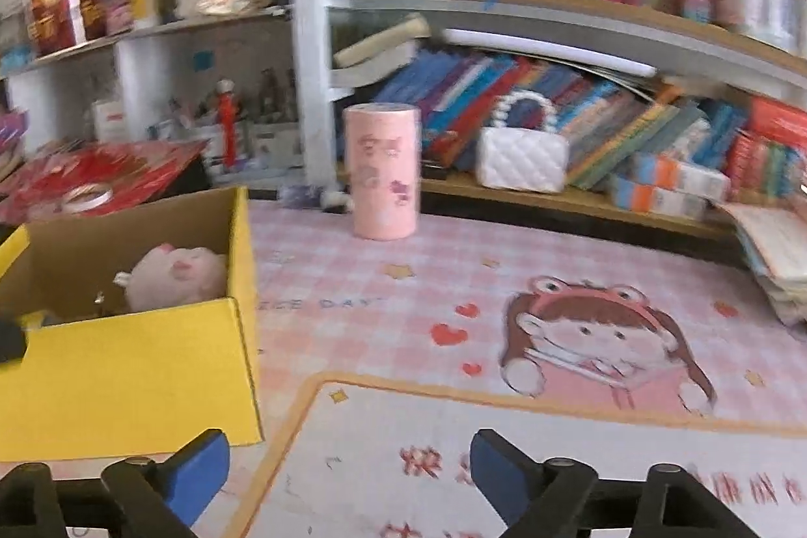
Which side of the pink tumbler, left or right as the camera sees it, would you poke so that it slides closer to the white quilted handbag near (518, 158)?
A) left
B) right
A
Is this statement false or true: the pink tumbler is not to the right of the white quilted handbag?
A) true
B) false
A
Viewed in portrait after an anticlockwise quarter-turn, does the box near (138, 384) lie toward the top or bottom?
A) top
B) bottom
B
